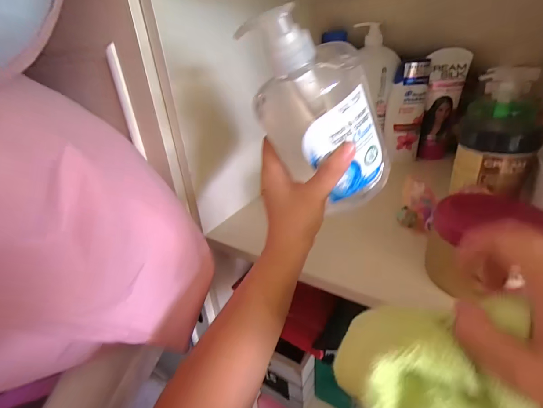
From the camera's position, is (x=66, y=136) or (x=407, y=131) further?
(x=407, y=131)

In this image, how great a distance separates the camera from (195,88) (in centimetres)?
38.3

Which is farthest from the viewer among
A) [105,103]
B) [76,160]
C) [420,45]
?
[420,45]

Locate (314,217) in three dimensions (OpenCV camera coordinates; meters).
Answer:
(0.038, 0.012, 0.261)

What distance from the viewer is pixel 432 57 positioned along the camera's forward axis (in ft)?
1.94

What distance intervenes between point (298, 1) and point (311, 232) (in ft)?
1.98

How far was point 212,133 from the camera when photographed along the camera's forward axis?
426 millimetres

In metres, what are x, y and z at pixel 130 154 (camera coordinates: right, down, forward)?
(-0.133, -0.046, 0.278)

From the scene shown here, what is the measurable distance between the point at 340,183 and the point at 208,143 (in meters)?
0.23

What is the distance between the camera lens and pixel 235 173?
0.47m

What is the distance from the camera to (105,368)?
35.7 cm

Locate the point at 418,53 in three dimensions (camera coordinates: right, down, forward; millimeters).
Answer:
(364, -371, 723)

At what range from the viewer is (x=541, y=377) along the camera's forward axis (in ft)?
0.44

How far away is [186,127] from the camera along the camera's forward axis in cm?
39.0

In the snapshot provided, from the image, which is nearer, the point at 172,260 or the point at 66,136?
the point at 66,136

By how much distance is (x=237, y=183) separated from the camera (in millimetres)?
478

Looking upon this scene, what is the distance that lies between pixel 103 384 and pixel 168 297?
0.15m

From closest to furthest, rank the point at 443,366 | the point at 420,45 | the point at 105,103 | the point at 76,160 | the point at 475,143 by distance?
the point at 443,366, the point at 76,160, the point at 475,143, the point at 105,103, the point at 420,45

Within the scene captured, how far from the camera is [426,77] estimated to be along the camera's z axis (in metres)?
0.58

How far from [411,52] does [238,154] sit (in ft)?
1.85

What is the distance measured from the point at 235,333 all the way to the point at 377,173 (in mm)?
203

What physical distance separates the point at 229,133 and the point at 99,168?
0.746 feet

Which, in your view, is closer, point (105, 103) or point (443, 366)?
point (443, 366)
